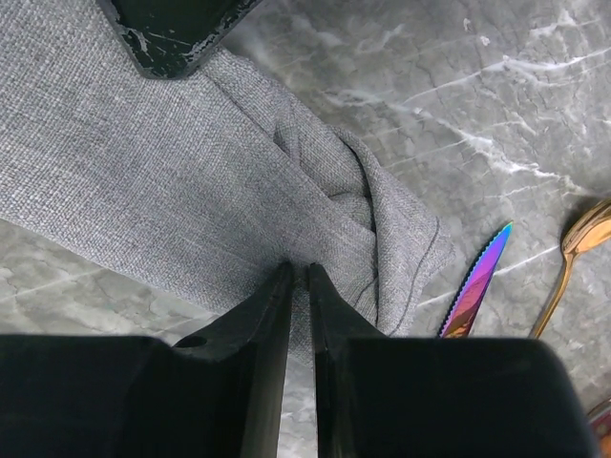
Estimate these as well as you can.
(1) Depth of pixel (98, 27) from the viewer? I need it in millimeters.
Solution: It's 100 millimeters away.
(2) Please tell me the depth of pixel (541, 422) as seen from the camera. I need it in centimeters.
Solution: Around 2.9 centimeters.
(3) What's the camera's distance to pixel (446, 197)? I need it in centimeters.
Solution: Its depth is about 17.1 centimeters.
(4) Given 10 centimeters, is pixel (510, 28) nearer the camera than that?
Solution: No.
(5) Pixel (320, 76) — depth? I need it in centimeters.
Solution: 13.3 centimeters.
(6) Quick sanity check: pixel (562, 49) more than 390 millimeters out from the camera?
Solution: No.
